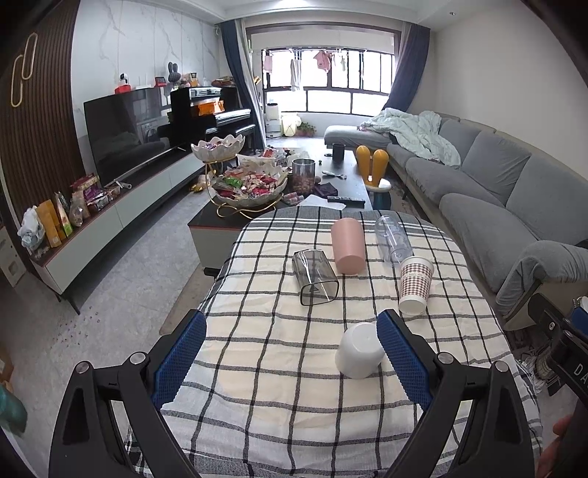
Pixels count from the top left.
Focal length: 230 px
1. Turn the image a quarter turn anticlockwise: which of the pink cup at 347,245 or the white cup at 361,351 is then nearer the right-hand edge?
the white cup
2. In a depth map coloured red for near and blue for far, would the white cup at 361,351 be bluer than the pink cup at 347,245?
no
3. Suppose the image is mirrored top-to-bottom; is the white cup at 361,351 then positioned higher in it than the pink cup at 347,245?
yes
